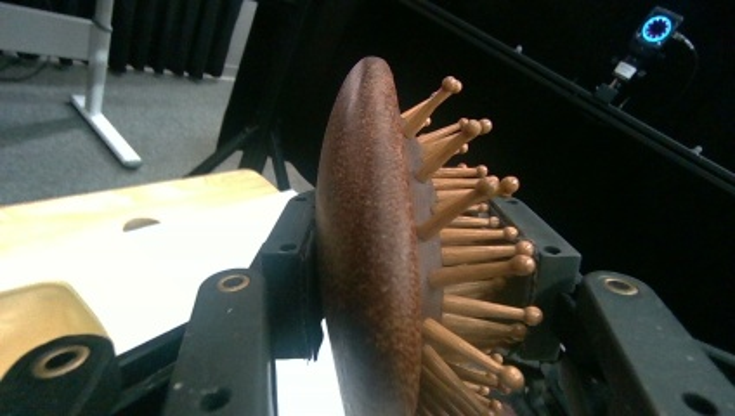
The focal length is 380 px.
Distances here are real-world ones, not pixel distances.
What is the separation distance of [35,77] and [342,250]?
2.163m

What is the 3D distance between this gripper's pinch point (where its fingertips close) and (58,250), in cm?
40.7

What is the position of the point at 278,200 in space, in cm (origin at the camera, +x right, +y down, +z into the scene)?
(-14.5, -1.3, 61.0)

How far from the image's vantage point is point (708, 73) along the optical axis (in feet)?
2.848

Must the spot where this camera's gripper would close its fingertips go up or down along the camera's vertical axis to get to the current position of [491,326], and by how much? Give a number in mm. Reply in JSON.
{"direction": "down", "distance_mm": 19}

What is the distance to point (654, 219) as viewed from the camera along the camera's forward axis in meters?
0.944

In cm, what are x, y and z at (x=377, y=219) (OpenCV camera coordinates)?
(0.2, 0.2, 6.9)

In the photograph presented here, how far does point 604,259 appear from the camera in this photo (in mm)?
1027

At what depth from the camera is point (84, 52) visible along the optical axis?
4.645ft

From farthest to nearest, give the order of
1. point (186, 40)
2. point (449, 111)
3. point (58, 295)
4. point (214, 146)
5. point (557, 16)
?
point (186, 40) → point (214, 146) → point (449, 111) → point (557, 16) → point (58, 295)

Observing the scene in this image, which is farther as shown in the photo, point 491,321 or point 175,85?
point 175,85

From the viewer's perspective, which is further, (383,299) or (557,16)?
(557,16)

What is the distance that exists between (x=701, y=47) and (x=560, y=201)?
0.461 meters

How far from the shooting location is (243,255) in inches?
18.82

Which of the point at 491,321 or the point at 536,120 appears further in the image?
the point at 536,120

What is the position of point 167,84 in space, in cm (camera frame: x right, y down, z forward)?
(-111.4, -69.2, 208.0)

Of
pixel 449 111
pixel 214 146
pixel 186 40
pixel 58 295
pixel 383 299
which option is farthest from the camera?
pixel 186 40

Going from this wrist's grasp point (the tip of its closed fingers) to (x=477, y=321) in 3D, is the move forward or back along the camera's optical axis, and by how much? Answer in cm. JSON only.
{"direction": "back", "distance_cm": 3.0}

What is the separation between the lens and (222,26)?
7.129 ft

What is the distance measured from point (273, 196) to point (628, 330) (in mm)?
584

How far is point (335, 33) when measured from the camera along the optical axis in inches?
52.97

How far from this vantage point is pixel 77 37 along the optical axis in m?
1.362

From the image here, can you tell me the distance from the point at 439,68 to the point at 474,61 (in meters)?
0.109

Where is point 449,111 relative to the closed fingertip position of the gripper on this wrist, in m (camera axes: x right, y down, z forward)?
(0.246, -0.308, 1.057)

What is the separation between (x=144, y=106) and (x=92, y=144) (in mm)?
444

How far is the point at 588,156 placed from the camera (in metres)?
0.992

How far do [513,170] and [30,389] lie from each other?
3.818 feet
